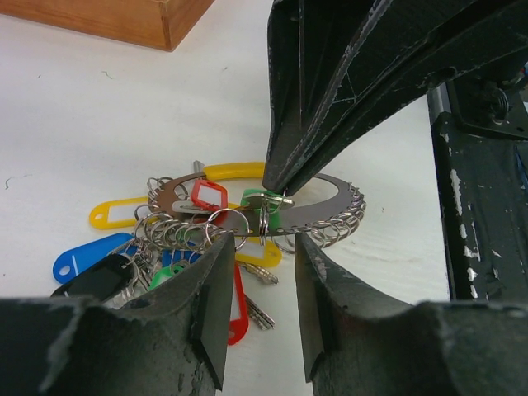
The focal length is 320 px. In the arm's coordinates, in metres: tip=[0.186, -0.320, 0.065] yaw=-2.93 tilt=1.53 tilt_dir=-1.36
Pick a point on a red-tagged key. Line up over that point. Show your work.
Red-tagged key: at (208, 195)
Going straight down, the gripper lands at: (260, 286)
Error right in the image ≈ -0.031 m
Error up in the image ≈ 0.036 m
Image right, in the arm's axes = (cos(yaw), sin(yaw)) = (cos(-2.93), sin(-2.93)) = (-0.978, -0.210)
Image up, in the arm's axes = (-sin(yaw), cos(yaw)) = (0.210, -0.978)
Move = error right * image right + error up * image up = -0.031 * (-0.978, -0.210) + 0.036 * (0.210, -0.978) = (0.038, -0.029) m
Target = tip + move = (0.186, -0.320) + (0.038, -0.029) = (0.224, -0.349) m
Length of the move = sqrt(0.038^2 + (-0.029)^2) = 0.048 m
Lined up before moving (within 0.02 m)? 0.048 >= 0.02, so no
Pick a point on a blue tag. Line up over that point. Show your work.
Blue tag: at (76, 260)
Going straight down, the gripper lands at: (260, 286)
Error right in the image ≈ -0.109 m
Error up in the image ≈ 0.011 m
Image right, in the arm's axes = (cos(yaw), sin(yaw)) = (cos(-2.93), sin(-2.93)) = (-0.978, -0.210)
Image up, in the arm's axes = (-sin(yaw), cos(yaw)) = (0.210, -0.978)
Move = error right * image right + error up * image up = -0.109 * (-0.978, -0.210) + 0.011 * (0.210, -0.978) = (0.109, 0.012) m
Target = tip + move = (0.186, -0.320) + (0.109, 0.012) = (0.295, -0.308) m
Length of the move = sqrt(0.109^2 + 0.012^2) = 0.110 m
Lined up before moving (within 0.02 m)? 0.110 >= 0.02, so no
